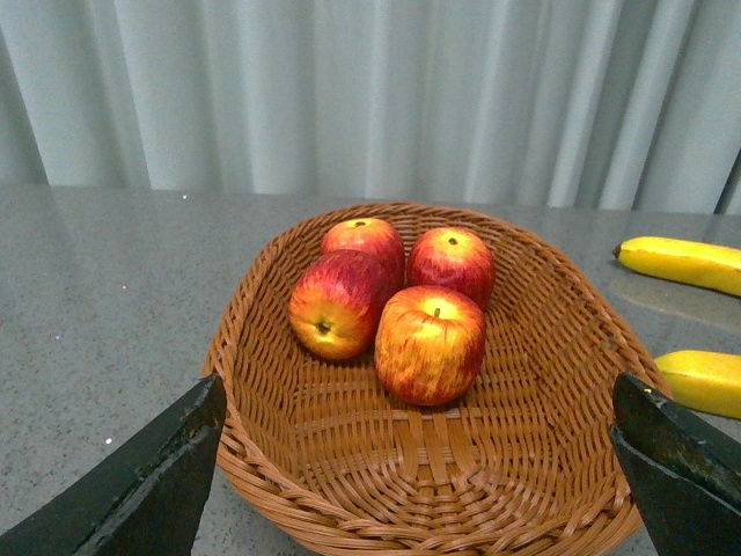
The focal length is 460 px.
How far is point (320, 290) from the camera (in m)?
0.294
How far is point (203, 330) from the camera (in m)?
0.369
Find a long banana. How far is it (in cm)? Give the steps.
Pixel: (706, 265)
Opposite edges: (675, 281), (684, 240)
Size in the image = √((684 − 675)² + (281 − 240)²) = 42 px
Physical size ≈ 4.1 cm
Distance from the camera = focal length × physical size / size in the image = 460 × 4.1 / 42 = 44.9 cm
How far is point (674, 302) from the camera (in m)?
0.430
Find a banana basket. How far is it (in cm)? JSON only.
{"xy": [507, 469], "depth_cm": 24.6}
